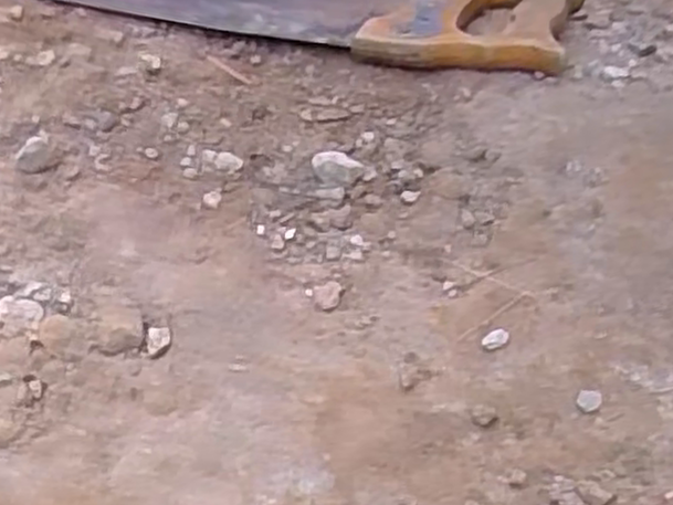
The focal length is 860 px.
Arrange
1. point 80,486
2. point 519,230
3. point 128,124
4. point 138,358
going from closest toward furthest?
point 80,486 → point 138,358 → point 519,230 → point 128,124

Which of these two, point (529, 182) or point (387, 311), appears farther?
point (529, 182)

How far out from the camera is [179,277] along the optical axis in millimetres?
569

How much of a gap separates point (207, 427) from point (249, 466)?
0.119 ft

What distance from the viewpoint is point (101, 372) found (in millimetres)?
524

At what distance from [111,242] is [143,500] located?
19.3cm

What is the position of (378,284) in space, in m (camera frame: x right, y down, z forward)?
(0.028, 0.021, 0.564)

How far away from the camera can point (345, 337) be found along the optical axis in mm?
541

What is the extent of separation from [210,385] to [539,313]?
21.2 cm

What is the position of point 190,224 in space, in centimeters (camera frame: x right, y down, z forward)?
(-10.2, -1.9, 60.2)

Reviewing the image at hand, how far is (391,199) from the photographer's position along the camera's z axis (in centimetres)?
61.0

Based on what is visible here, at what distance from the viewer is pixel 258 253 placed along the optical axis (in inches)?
23.06

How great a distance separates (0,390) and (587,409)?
349 mm

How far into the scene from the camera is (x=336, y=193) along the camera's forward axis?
0.616 m

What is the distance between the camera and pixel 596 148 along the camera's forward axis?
2.057 feet

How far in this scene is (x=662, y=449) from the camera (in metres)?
0.493

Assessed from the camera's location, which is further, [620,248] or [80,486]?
[620,248]

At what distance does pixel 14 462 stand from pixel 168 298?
0.132 metres

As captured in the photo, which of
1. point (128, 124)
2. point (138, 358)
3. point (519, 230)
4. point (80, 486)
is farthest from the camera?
point (128, 124)

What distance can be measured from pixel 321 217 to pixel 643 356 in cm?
23.3

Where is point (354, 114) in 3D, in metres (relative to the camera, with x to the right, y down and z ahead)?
(0.014, -0.108, 0.674)

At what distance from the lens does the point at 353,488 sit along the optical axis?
0.476 metres

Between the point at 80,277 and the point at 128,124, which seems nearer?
the point at 80,277
